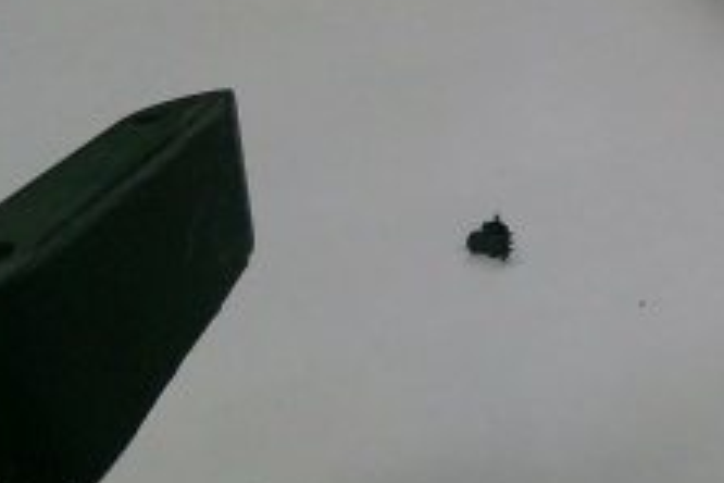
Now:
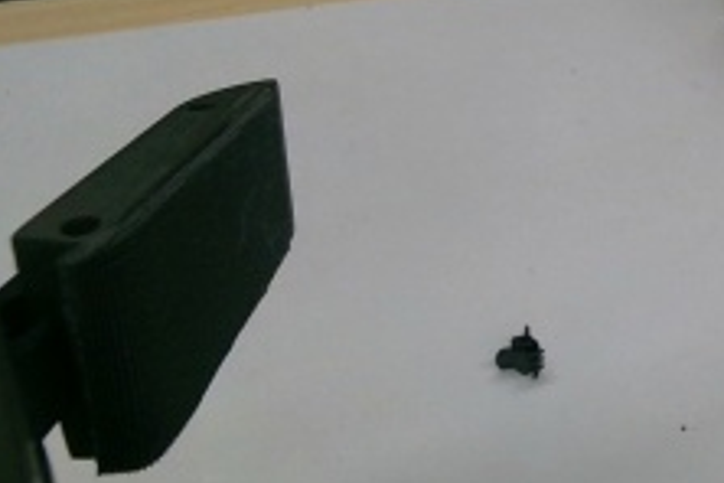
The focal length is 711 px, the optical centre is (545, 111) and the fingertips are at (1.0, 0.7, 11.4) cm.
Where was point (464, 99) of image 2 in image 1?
[440, 29]
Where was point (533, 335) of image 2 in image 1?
[503, 221]
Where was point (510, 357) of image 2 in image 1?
[481, 240]
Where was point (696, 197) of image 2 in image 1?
[661, 118]
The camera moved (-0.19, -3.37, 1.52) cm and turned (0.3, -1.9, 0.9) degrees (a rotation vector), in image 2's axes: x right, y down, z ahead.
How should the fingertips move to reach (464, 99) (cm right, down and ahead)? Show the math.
In image 1: (440, 29)
Lens distortion: small
Corrected for the turn = (440, 29) rotated by (-0.3, 1.9, -0.9) degrees = (463, 35)
Parallax in y = 35 - 99 = -64 px
Pixels from centre = 35 - 111 = -76 px
Depth = (focal length * move down - pixels from centre * move ahead) / parallax = (711 * (-3.37) - (-76) * 1.52) / (-64) = (-2396.07 - (-115.52)) / (-64) = -2280.55 / (-64) = 35.6 cm
Right of the camera = (x - centre x) * depth / focal length = (464 - 545) * 35.6 / 711 = -4.1 cm
Down from the camera = (y - centre y) * depth / focal length = (99 - 111) * 35.6 / 711 = -0.6 cm
Offset = (right, down, depth) - fingertips = (-4.1, -0.6, 35.6) - (1.0, 0.7, 11.4) = (-5.1, -1.3, 24.2) cm
Between the fingers? no
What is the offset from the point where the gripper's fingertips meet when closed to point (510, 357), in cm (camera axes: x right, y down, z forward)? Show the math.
In image 1: (481, 240)
Lens distortion: small
Corrected for the turn = (481, 240) rotated by (-0.3, 1.9, -0.9) degrees = (507, 244)
Parallax in y = 244 - 357 = -113 px
Pixels from centre = 244 - 111 = 133 px
Depth = (focal length * move down - pixels from centre * move ahead) / parallax = (711 * (-3.37) - 133 * 1.52) / (-113) = (-2396.07 - 202.16) / (-113) = -2598.23 / (-113) = 23.0 cm
Right of the camera = (x - centre x) * depth / focal length = (510 - 545) * 23.0 / 711 = -1.1 cm
Down from the camera = (y - centre y) * depth / focal length = (357 - 111) * 23.0 / 711 = 8.0 cm
Offset = (right, down, depth) - fingertips = (-1.1, 8.0, 23.0) - (1.0, 0.7, 11.4) = (-2.1, 7.3, 11.6) cm
Between the fingers? no
